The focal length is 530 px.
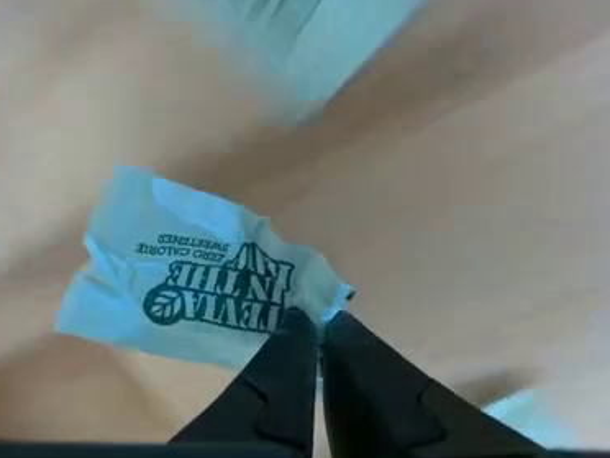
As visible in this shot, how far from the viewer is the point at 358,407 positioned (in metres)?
0.072

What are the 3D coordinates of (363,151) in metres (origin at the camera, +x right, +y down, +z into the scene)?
(0.010, -0.014, 0.100)

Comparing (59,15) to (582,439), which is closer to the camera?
(59,15)

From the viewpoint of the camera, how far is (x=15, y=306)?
112 millimetres

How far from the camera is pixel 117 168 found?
0.102 metres

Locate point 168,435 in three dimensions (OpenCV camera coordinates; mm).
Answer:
(-33, 50, 123)

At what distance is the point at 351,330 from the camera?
0.313 ft

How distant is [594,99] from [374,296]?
0.170 feet

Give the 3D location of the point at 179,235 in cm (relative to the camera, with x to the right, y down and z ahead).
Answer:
(-2.6, 0.1, 10.6)

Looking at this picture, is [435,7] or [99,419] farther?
[99,419]

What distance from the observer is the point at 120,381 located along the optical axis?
4.64 inches

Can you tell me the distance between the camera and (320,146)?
0.099 meters

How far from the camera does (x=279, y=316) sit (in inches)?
4.17

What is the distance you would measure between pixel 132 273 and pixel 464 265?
0.218 feet

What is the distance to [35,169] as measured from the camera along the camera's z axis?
0.102m

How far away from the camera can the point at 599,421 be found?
0.386 ft

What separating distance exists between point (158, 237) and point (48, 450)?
75mm

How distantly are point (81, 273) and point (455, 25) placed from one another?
3.39 inches

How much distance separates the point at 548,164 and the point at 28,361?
4.61 inches
